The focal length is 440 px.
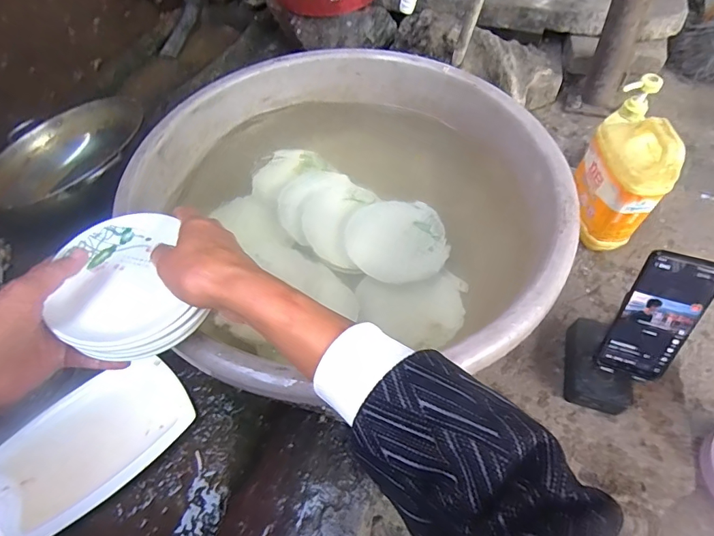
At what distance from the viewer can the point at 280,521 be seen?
61.5cm

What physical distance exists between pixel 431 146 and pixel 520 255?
0.804 ft

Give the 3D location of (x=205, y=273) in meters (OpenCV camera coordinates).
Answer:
(-0.117, 0.004, 0.336)

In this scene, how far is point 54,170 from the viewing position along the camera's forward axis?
3.038ft

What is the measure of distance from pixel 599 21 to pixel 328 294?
1.007 meters

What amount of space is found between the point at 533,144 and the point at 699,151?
0.683 metres

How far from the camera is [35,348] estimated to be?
366mm

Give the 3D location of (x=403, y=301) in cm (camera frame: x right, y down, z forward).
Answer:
(6.8, 4.8, 63.4)

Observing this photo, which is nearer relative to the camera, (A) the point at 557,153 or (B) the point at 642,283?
(B) the point at 642,283

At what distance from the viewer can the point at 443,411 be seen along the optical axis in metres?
0.263

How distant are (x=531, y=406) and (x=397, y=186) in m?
0.402

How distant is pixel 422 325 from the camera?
24.43 inches

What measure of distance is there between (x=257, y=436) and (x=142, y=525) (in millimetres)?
200

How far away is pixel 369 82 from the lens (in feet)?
2.351

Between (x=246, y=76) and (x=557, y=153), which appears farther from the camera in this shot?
(x=246, y=76)

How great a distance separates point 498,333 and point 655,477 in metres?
0.354

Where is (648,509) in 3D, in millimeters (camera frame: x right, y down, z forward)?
(361, 298, 542)

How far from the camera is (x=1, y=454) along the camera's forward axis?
69.8cm

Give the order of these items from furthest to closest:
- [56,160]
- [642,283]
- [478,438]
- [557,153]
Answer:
[56,160], [557,153], [642,283], [478,438]

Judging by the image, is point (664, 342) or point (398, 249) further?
point (398, 249)

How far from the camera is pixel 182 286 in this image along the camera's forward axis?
1.105ft

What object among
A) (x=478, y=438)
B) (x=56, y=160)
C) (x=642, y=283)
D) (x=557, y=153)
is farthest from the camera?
(x=56, y=160)

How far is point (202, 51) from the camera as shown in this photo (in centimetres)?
119.3
